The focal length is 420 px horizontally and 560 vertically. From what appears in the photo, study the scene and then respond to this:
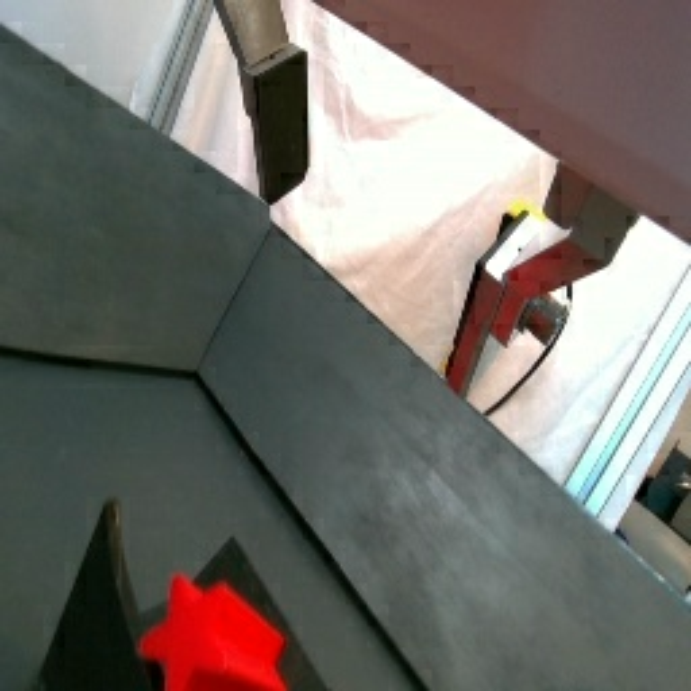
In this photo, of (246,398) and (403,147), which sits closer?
(246,398)

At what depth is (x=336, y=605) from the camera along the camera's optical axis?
35.0 centimetres

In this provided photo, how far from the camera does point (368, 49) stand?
675 millimetres

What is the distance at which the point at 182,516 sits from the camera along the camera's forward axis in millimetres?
320

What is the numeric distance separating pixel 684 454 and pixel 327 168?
3.314m

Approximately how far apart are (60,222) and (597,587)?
52.7cm

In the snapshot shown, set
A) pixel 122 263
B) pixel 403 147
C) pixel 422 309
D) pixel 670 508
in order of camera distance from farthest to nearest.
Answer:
1. pixel 670 508
2. pixel 403 147
3. pixel 422 309
4. pixel 122 263

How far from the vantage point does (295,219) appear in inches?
27.57

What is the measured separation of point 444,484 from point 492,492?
0.047 metres

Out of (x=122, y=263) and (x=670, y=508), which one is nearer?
(x=122, y=263)

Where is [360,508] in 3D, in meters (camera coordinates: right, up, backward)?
(0.022, -0.114, -0.399)

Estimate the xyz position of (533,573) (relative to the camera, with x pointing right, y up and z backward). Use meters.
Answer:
(0.172, -0.149, -0.369)

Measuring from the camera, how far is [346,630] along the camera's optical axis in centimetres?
33.6

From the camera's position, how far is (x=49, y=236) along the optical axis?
1.180 ft

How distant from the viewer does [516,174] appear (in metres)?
0.533

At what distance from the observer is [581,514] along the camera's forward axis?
1.303 ft

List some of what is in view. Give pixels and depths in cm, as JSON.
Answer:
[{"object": "star", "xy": [211, 638], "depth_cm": 15.3}]

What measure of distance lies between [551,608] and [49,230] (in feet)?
1.615
